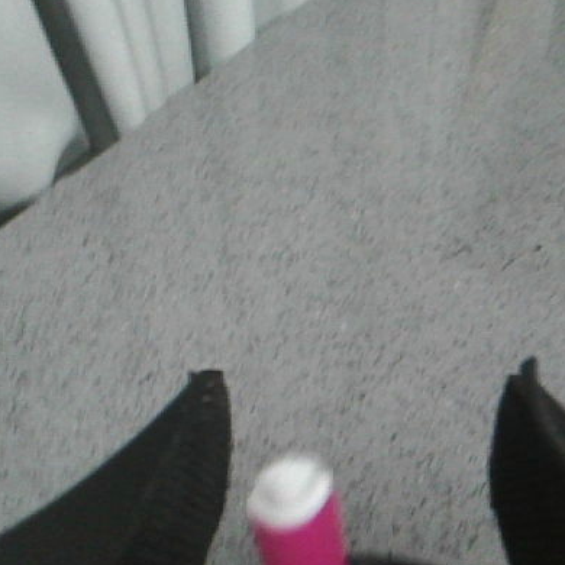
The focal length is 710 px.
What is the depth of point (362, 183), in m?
0.398
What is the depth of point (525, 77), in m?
0.488
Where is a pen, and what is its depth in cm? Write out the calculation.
Pixel: (300, 538)
Edges: (254, 533), (343, 521)
Size in pixels = sqrt((343 - 254)**2 + (533 - 521)**2) = 90 px
Actual size ~ 1.6 cm
Distance from the camera = focal length * actual size / size in pixels = 710 * 1.6 / 90 = 12.6 cm
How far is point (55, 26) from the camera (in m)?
0.418
